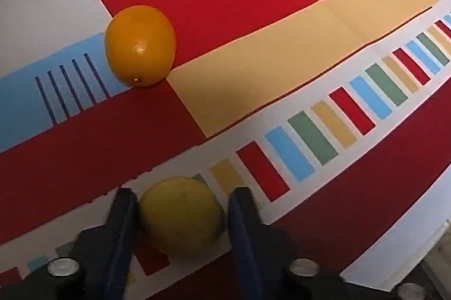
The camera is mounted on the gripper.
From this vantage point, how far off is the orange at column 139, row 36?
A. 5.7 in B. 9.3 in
A.
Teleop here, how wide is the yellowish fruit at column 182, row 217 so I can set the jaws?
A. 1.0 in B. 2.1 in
A.
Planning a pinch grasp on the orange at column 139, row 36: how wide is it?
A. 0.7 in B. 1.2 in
B.
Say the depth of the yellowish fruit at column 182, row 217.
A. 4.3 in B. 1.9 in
A.
